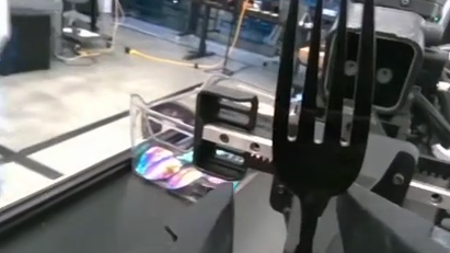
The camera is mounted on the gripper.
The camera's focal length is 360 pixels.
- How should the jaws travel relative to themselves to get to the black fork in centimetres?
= 0.8 right, 1.4 up, 0.6 back
